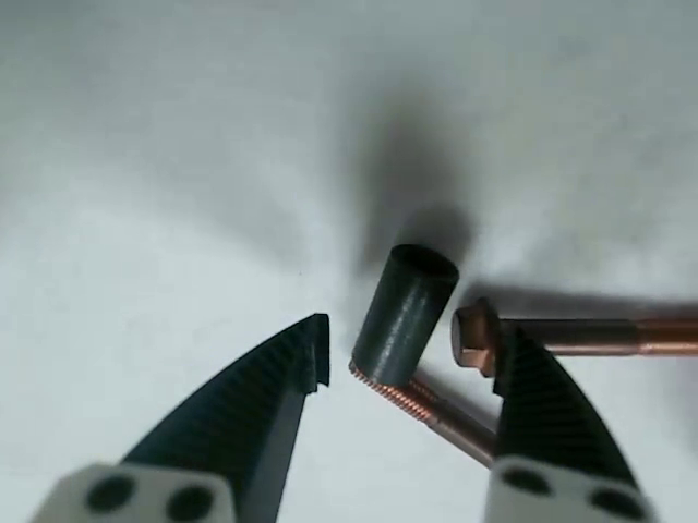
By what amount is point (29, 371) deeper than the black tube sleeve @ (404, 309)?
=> 3.8 cm
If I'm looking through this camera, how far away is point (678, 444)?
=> 14.4 cm
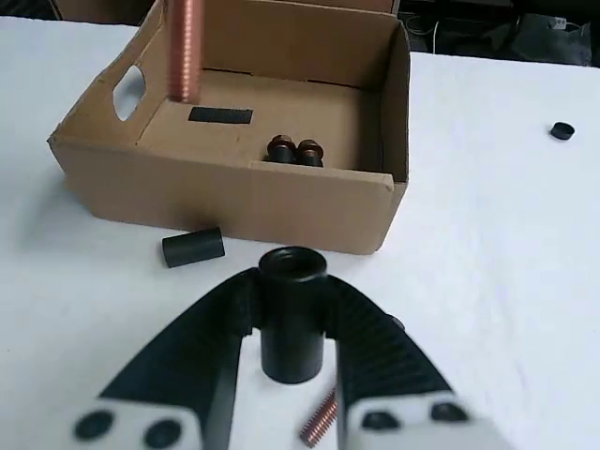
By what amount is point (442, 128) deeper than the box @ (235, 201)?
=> 10.7 cm
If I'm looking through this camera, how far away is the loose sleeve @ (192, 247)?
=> 24.3 cm
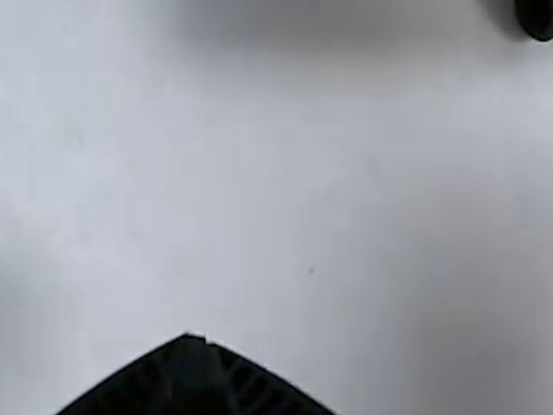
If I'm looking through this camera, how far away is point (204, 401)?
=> 12.0 cm
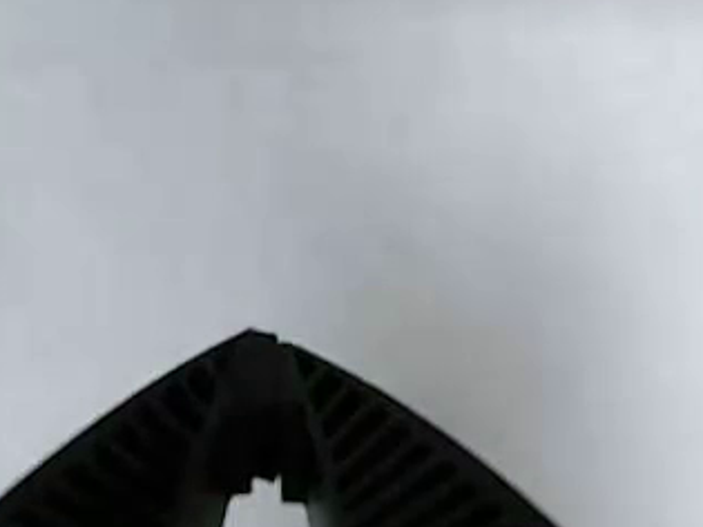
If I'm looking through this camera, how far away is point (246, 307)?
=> 20.7 cm
